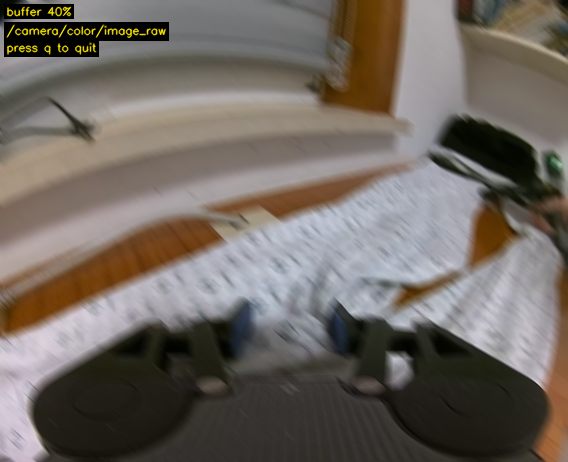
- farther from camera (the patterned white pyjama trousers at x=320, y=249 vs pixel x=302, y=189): pixel x=302, y=189
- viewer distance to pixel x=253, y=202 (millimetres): 313
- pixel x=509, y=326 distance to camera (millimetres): 154
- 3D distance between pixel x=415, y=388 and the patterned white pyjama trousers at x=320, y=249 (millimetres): 168
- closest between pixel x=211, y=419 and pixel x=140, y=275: pixel x=211, y=419
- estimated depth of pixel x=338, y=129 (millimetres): 313
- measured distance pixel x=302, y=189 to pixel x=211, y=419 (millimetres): 336
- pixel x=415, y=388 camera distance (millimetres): 54
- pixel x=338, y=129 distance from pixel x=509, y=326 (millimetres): 293
